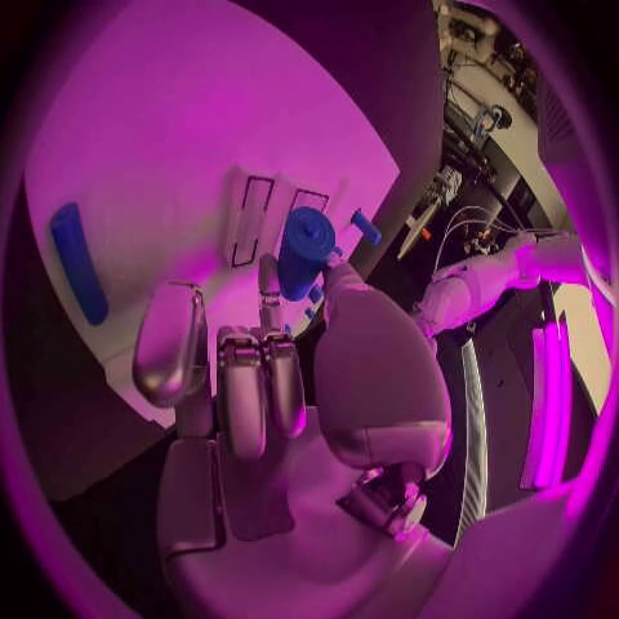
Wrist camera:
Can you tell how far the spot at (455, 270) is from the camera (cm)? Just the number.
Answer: 29
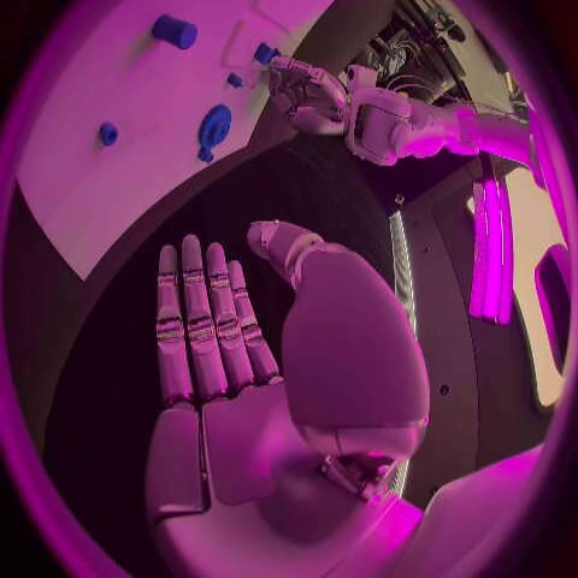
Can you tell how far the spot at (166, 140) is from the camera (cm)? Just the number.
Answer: 13
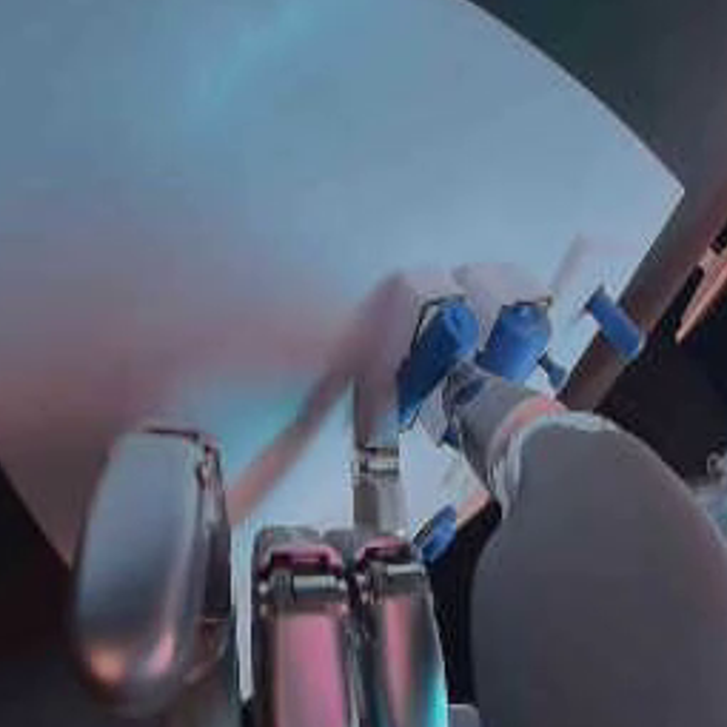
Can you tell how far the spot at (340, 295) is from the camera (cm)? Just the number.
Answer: 11
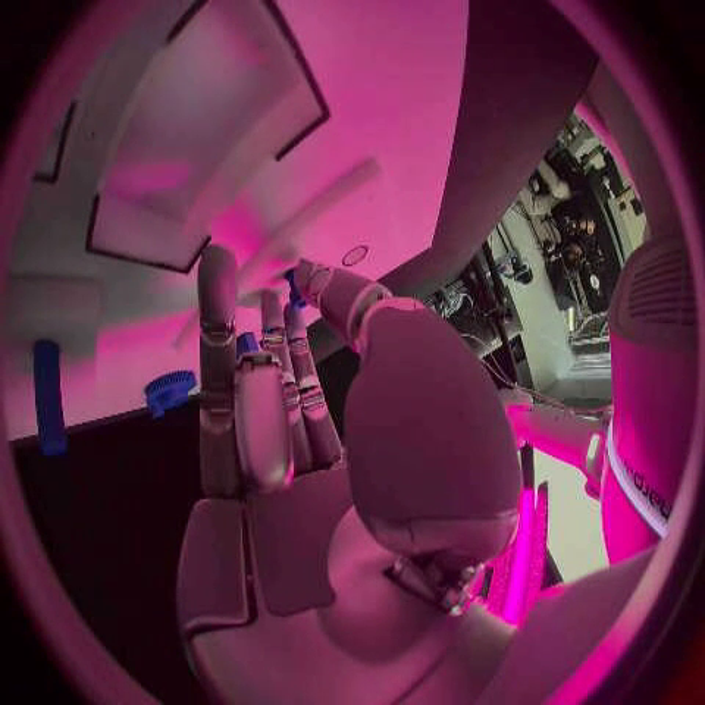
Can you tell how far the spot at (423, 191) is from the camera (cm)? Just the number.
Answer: 12
